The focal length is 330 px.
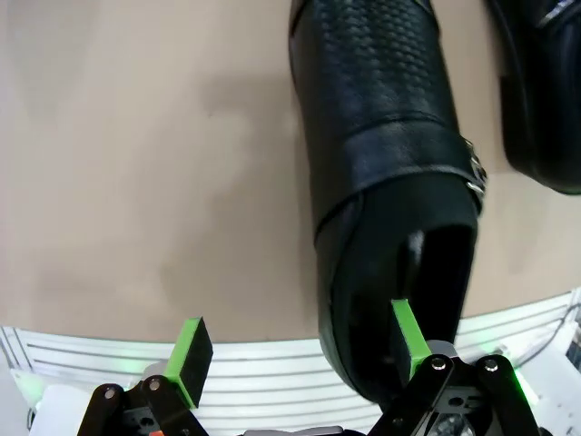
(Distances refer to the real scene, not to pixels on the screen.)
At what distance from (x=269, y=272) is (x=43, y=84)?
0.193 metres

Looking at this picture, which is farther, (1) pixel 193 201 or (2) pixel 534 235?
(2) pixel 534 235

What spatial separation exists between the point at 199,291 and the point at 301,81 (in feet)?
0.468

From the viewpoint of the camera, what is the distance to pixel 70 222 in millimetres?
180

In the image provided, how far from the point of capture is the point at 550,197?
22.5 centimetres

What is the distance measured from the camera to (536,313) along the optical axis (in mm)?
459

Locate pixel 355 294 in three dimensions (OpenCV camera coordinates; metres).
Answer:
(0.023, 0.027, 0.122)

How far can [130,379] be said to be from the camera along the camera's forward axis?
1.279 ft

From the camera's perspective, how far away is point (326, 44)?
12.9 cm

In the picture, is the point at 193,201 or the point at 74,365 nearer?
the point at 193,201

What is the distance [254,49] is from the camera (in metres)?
0.165

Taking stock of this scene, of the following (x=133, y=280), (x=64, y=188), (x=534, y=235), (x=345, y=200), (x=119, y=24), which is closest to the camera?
(x=345, y=200)

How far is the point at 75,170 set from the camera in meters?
0.171

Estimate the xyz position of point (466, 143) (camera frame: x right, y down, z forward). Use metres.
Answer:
(0.072, -0.034, 0.122)

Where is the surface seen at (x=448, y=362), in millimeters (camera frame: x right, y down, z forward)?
(49, 44, 90)

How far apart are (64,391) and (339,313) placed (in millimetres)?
479

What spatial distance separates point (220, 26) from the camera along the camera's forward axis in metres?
0.158

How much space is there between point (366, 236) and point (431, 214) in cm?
2.3

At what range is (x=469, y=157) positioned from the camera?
119 mm

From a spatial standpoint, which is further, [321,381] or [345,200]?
[321,381]

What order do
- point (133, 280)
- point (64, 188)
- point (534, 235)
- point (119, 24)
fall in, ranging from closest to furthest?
point (119, 24)
point (64, 188)
point (133, 280)
point (534, 235)

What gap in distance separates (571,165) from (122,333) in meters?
0.320

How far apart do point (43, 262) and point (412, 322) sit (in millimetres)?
234
